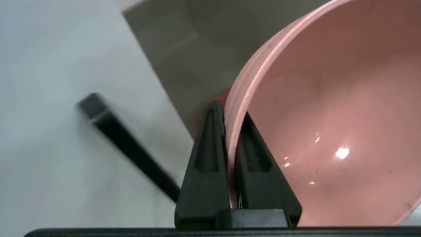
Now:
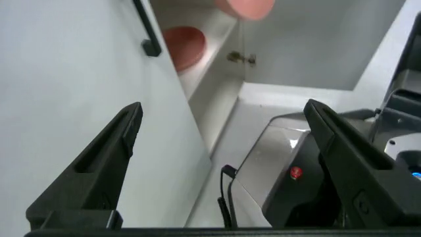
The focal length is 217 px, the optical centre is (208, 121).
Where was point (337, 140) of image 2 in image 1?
on the gripper
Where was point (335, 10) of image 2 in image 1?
out of view
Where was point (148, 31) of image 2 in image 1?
[155, 180]
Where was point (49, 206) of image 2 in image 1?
on the gripper
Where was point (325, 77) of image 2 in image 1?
out of view
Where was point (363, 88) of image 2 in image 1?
out of view
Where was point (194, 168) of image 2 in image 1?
out of view
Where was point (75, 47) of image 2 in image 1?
out of view
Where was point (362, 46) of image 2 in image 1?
out of view
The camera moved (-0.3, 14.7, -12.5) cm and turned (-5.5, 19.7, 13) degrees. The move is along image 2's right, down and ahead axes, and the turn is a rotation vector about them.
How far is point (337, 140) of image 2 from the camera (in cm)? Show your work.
In image 1: it moves with the camera, so can't triangulate
Depth by eye: about 10.0 cm
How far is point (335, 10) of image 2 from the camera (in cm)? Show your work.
In image 1: out of view, so can't triangulate
Depth by eye: about 55.7 cm
